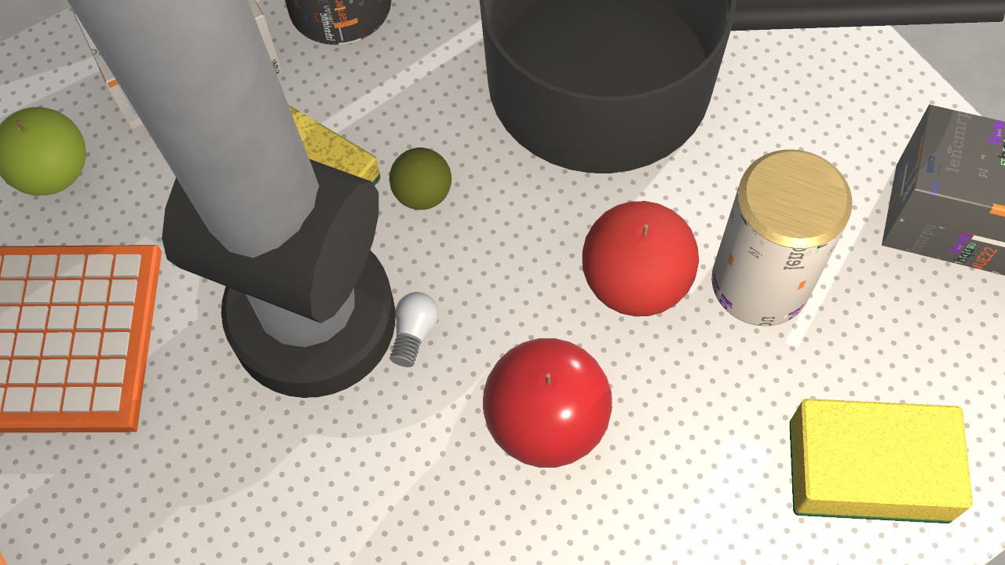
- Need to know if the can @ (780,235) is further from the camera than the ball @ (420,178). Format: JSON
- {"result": false}
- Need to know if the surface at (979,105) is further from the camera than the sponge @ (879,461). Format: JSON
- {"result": true}
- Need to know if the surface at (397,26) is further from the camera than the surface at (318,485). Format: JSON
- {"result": true}
